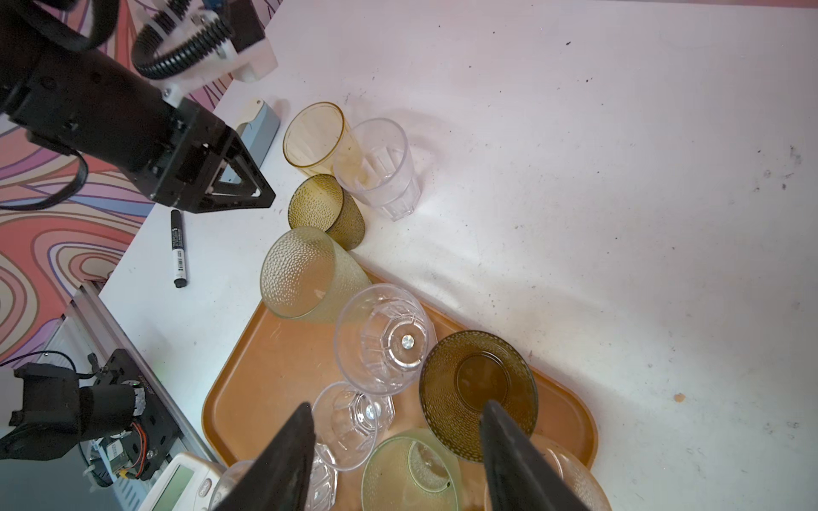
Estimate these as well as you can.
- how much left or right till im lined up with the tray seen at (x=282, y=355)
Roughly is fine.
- Best guess: 0.13 m left.
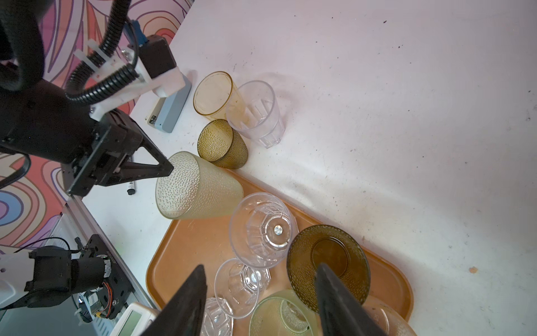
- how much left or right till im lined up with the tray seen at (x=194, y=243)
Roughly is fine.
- Best guess: 0.12 m left.
